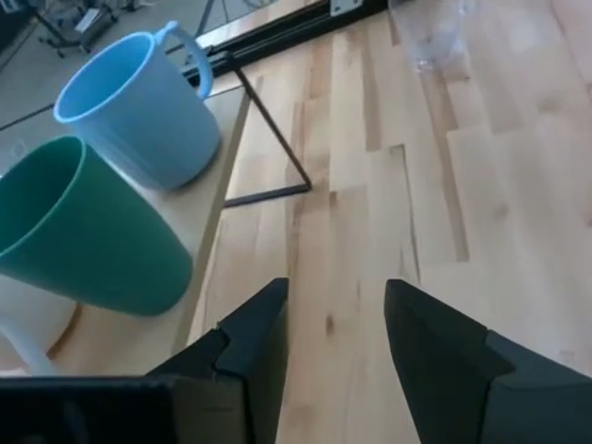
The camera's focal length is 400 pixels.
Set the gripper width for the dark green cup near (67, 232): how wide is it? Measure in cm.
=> 6.6 cm
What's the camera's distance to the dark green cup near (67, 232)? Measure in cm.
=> 18.1 cm
